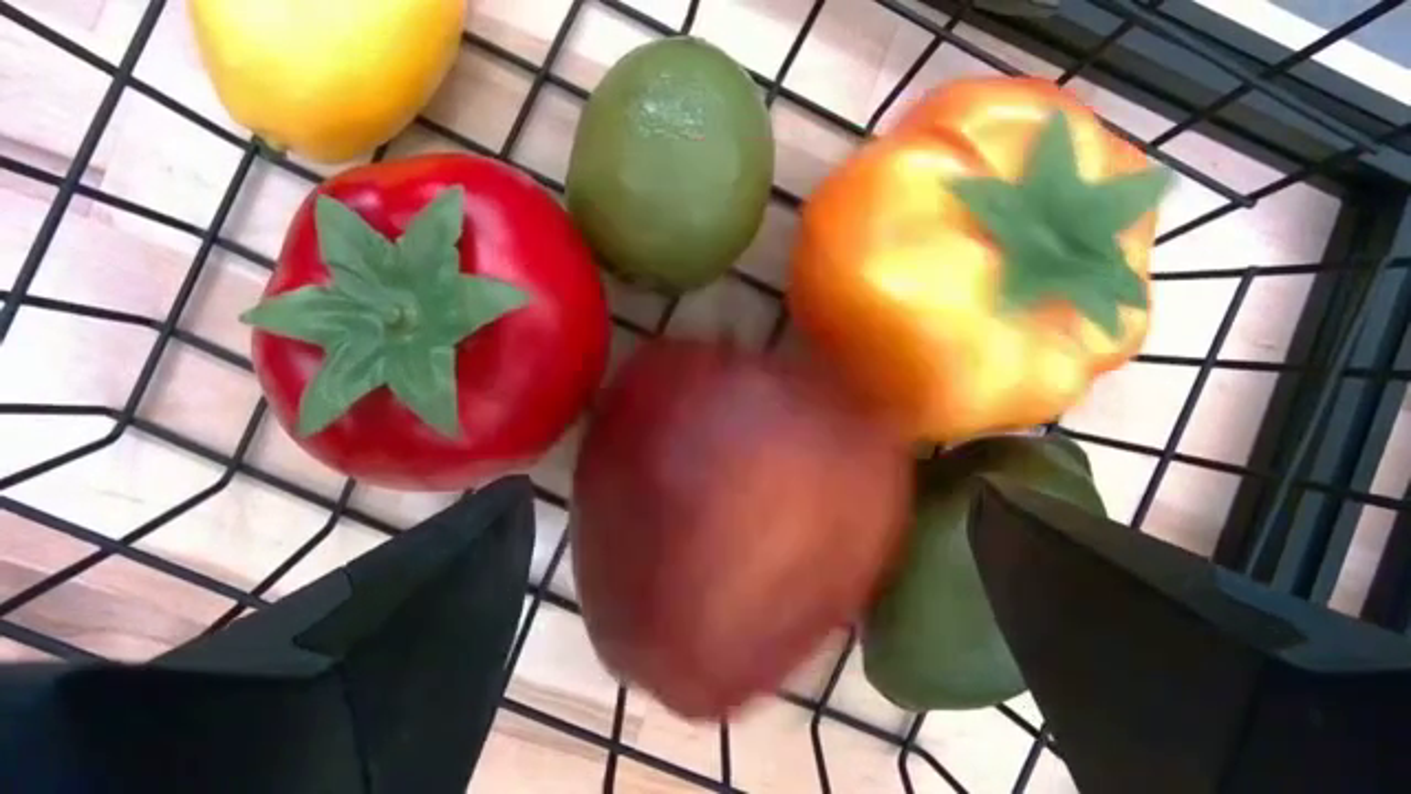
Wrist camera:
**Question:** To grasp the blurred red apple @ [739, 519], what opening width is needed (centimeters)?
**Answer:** It's about 6.8 cm across.

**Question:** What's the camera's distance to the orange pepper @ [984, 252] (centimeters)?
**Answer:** Close to 14.3 cm.

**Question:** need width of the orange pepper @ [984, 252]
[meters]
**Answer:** I'd put it at 0.073 m.

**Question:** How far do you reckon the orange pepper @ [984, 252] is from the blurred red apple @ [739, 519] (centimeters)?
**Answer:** They're about 7.2 cm apart.

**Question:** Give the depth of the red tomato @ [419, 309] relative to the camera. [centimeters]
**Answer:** 12.4 cm from the camera.

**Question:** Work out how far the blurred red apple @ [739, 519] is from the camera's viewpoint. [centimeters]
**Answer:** Its depth is about 13.0 cm.

